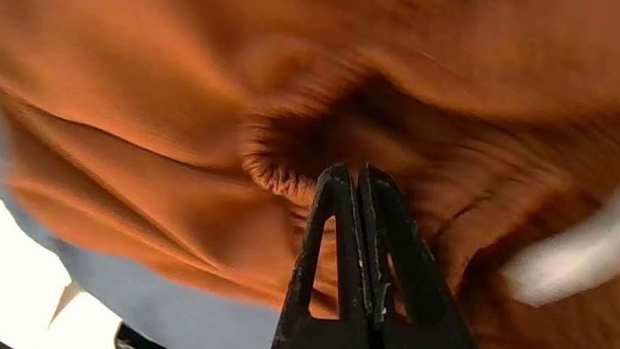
What's the camera depth reading for point 143,46? -> Approximately 14.7 cm
Give me the range from the camera to point 131,72. -> Approximately 15.3 cm
Between point 131,72 and the ruffled waistband near 298,149, how far is it? -> Approximately 6.1 cm
